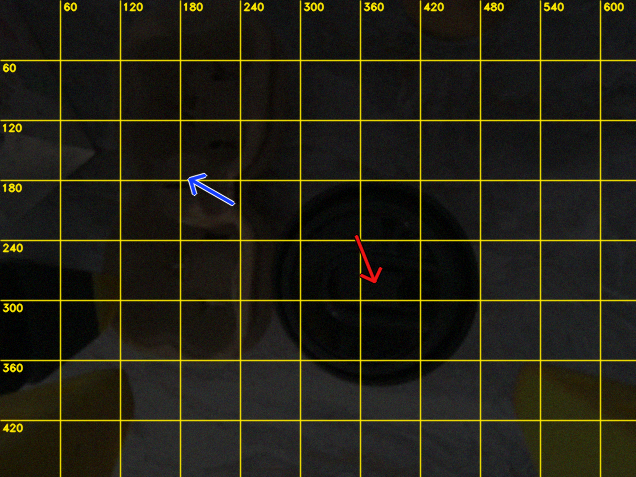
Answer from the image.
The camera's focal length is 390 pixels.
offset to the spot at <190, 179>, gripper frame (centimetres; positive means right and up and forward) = -7.5, +0.8, +14.7
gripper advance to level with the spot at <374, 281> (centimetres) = 6.0
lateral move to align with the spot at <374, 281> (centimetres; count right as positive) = +2.1
